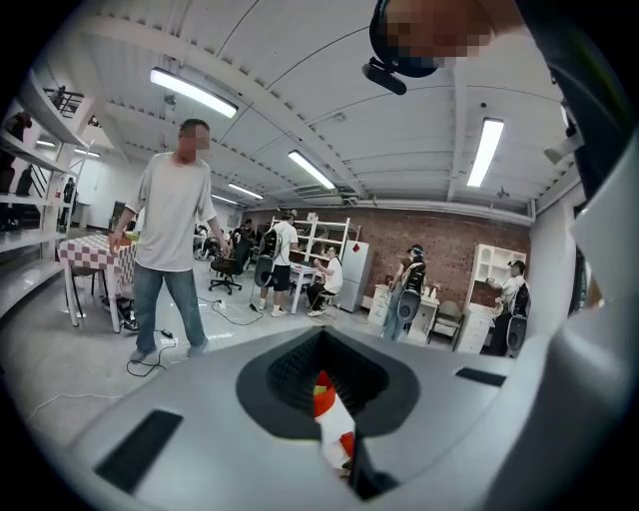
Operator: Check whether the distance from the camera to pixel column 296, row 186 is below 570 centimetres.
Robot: Yes.
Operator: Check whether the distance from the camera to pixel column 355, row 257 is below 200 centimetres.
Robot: No.
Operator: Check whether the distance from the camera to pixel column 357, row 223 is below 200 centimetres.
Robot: No.
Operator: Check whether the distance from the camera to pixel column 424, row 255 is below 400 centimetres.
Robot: Yes.
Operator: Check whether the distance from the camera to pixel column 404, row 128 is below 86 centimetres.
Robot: No.
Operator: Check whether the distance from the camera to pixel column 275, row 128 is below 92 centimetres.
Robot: No.
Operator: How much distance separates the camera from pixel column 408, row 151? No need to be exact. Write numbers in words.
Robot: One hundred seventy-seven centimetres.
